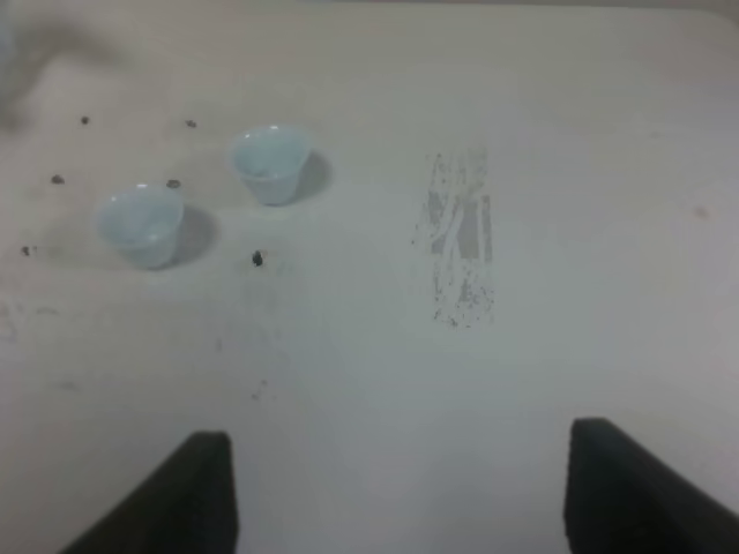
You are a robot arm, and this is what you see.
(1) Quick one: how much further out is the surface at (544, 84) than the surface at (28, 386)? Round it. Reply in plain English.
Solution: The difference in camera distance, the surface at (544, 84) minus the surface at (28, 386), is 8 inches.
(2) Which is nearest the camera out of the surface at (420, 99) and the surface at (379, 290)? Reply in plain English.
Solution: Between the surface at (420, 99) and the surface at (379, 290), the one more in the foreground is the surface at (379, 290).
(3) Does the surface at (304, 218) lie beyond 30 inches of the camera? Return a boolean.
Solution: false
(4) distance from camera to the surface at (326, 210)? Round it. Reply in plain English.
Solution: The surface at (326, 210) appears at a camera distance of 20 inches.
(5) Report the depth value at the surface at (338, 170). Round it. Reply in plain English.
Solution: In camera coordinates, the surface at (338, 170) has a depth of 21 inches.
